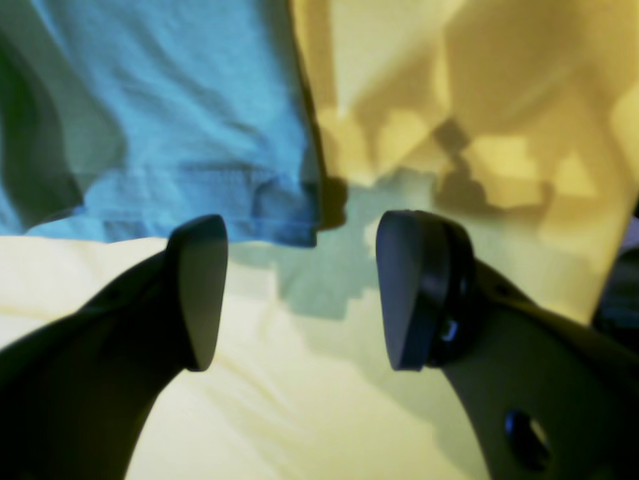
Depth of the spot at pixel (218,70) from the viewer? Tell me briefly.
Its depth is about 12.2 centimetres.

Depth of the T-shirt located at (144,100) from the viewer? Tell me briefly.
Its depth is about 13.5 centimetres.

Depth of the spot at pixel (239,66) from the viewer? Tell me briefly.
Its depth is about 11.9 centimetres.

